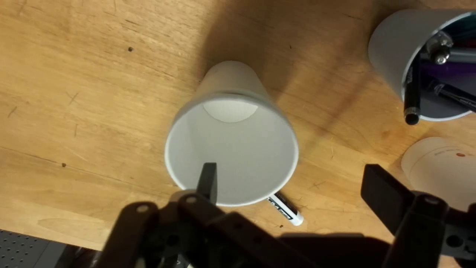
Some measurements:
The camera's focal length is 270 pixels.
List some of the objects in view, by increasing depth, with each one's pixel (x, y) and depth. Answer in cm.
- black pen: [412, 100], 17.3 cm
- gray cup: [394, 45], 20.4 cm
- black pen: [430, 83], 21.5 cm
- white paper cup: [434, 166], 28.4 cm
- white paper cup: [231, 121], 28.5 cm
- white marker: [277, 200], 34.0 cm

